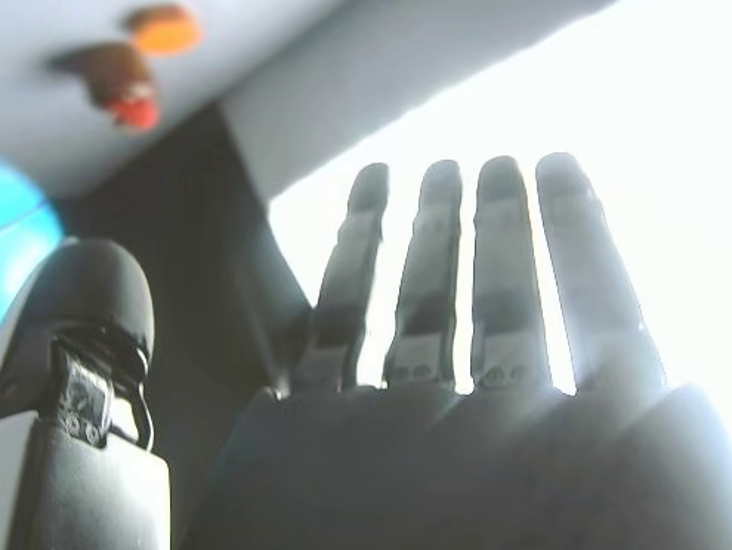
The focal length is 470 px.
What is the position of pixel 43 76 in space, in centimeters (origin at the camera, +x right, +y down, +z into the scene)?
(-29.7, -18.2, 40.4)

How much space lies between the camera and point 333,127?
1.851 feet

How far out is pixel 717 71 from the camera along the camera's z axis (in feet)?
1.201

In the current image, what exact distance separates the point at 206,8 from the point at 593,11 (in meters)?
0.343

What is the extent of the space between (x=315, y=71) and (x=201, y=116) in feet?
0.711

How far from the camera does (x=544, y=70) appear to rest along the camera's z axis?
0.427 m

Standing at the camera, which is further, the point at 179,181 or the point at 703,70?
the point at 179,181

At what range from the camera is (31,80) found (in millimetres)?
402

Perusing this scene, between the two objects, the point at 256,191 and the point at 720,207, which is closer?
the point at 720,207

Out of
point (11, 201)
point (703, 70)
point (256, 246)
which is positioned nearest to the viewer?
point (11, 201)

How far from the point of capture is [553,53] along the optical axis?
0.418 m

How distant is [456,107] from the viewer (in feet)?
1.582

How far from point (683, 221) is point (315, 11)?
42.3 centimetres

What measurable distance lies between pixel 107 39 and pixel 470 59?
0.339m

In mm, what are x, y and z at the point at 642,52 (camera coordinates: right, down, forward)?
(238, -191, 384)

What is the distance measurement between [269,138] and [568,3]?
38.6 centimetres

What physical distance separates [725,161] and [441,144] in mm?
259

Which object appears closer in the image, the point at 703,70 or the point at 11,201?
the point at 11,201

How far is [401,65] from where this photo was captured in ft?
1.614

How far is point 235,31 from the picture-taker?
18.18 inches

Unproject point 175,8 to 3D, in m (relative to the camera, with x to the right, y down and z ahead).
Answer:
(-0.162, -0.226, 0.374)

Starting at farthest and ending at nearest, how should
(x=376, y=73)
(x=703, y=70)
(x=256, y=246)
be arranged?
(x=256, y=246)
(x=376, y=73)
(x=703, y=70)

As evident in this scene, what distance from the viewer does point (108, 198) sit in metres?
0.860
